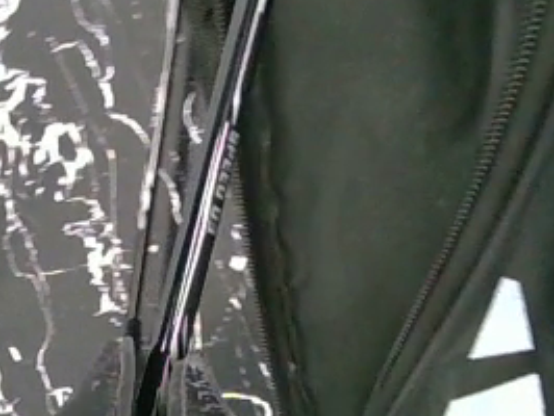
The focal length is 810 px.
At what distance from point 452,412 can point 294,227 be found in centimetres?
9.1

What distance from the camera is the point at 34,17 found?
18.27 inches

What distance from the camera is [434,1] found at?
1.020 feet

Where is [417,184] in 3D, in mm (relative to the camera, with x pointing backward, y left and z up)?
(-308, -50, 8)

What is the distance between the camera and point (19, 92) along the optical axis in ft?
1.494

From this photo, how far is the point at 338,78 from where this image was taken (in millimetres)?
317

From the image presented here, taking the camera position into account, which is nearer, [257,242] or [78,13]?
[257,242]

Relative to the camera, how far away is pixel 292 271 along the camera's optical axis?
32.4 centimetres

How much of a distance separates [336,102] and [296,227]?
0.165ft

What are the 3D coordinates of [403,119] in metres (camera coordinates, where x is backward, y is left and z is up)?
(-0.311, -0.045, 0.032)

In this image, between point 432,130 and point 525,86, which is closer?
point 525,86

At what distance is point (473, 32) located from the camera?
30.9 cm

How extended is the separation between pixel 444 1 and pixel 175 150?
0.138m

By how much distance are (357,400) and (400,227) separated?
0.066 meters

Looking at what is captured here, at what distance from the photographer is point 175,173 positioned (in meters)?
0.378

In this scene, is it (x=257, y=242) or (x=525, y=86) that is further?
(x=257, y=242)

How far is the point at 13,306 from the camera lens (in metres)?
0.416

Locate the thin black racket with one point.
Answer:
(211,188)
